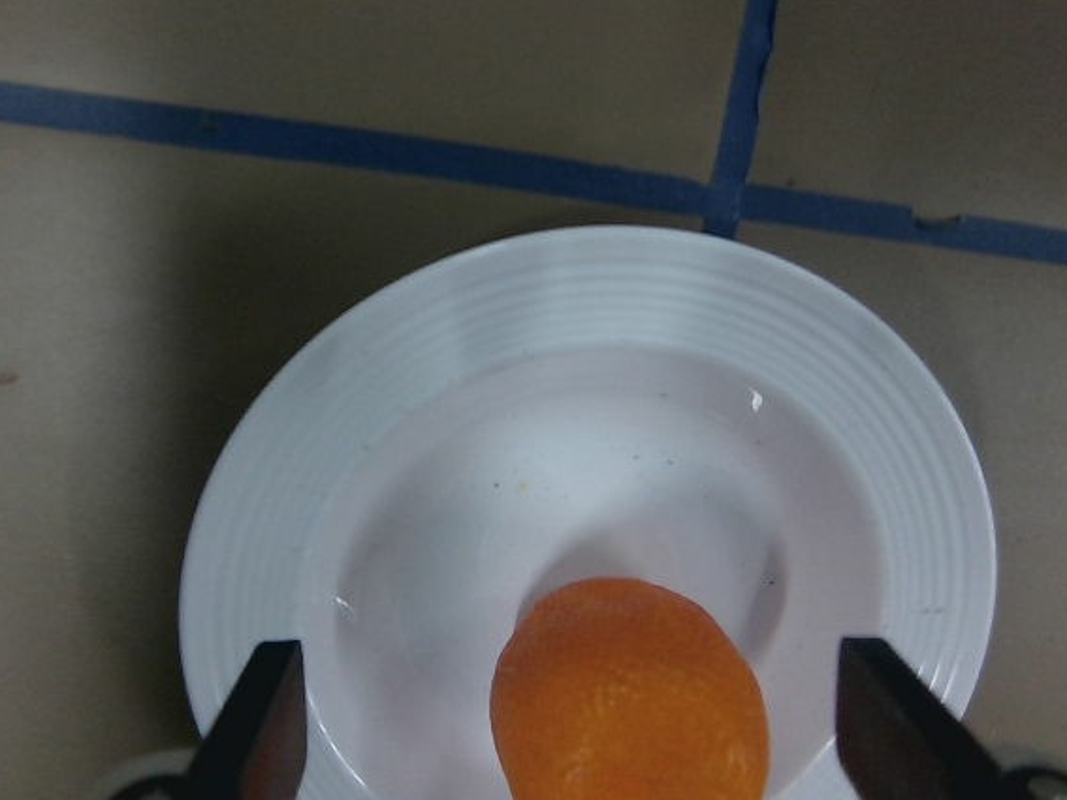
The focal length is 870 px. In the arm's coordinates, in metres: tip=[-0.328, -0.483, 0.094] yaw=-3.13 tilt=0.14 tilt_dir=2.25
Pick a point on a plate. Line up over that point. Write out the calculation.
Plate: at (557, 405)
Spot straight below the gripper: (512, 482)
Gap right in the picture ≈ 0.011 m
Gap up in the picture ≈ 0.025 m
Picture right, in the arm's axes = (cos(yaw), sin(yaw)) = (cos(-3.13), sin(-3.13)) = (-1.000, -0.012)
Picture up, in the arm's axes = (-sin(yaw), cos(yaw)) = (0.012, -1.000)
Move = gap right × picture right + gap up × picture up = 0.011 × (-1.000, -0.012) + 0.025 × (0.012, -1.000) = (-0.011, -0.025) m
Target = tip + move = (-0.328, -0.483) + (-0.011, -0.025) = (-0.339, -0.508) m
Length of the move = √((-0.011)² + (-0.025)²) = 0.027 m
Lined up before moving (within 0.02 m)? 0.027 ≥ 0.02, so no
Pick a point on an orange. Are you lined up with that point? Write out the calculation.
Orange: at (625, 697)
Spot straight below the gripper: (512, 482)
Gap right in the picture ≈ 0.022 m
Gap up in the picture ≈ -0.036 m
Picture right, in the arm's axes = (cos(yaw), sin(yaw)) = (cos(-3.13), sin(-3.13)) = (-1.000, -0.012)
Picture up, in the arm's axes = (-sin(yaw), cos(yaw)) = (0.012, -1.000)
Move = gap right × picture right + gap up × picture up = 0.022 × (-1.000, -0.012) + (-0.036) × (0.012, -1.000) = (-0.022, 0.036) m
Target = tip + move = (-0.328, -0.483) + (-0.022, 0.036) = (-0.350, -0.447) m
Length of the move = √((-0.022)² + 0.036²) = 0.042 m
Lined up (within 0.02 m)? 0.042 ≥ 0.02, so no
